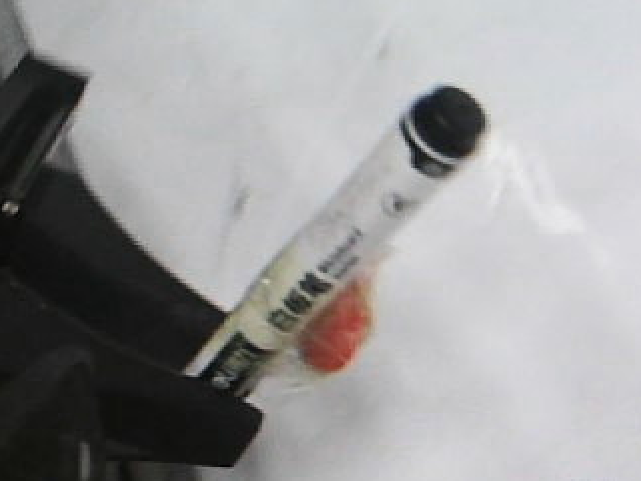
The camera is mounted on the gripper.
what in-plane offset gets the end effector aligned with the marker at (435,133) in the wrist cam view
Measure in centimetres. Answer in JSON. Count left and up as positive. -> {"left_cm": 0.2, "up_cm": 1.4}
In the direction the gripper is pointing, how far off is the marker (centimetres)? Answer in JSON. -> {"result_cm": 6.3}
